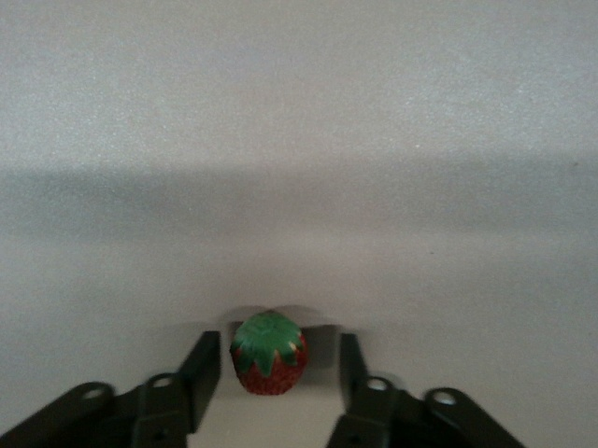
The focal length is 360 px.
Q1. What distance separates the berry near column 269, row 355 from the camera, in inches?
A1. approximately 5.4 inches

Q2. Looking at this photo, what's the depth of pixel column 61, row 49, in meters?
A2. approximately 0.142 meters

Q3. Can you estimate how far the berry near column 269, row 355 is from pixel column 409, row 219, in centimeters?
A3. approximately 7.8 centimeters

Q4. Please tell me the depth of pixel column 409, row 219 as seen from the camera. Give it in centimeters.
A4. approximately 15.1 centimeters

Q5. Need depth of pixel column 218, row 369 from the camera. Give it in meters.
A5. approximately 0.157 meters

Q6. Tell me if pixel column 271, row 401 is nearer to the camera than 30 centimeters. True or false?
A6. true

